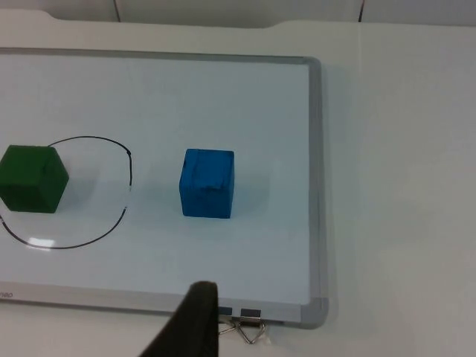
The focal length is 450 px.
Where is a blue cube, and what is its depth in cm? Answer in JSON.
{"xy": [209, 184], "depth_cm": 41.8}
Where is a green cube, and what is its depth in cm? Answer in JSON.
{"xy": [32, 179], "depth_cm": 43.5}
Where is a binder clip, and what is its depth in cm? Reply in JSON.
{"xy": [249, 329], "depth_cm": 38.8}
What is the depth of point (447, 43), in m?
0.636
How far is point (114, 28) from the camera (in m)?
0.698
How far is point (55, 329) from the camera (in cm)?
39.6
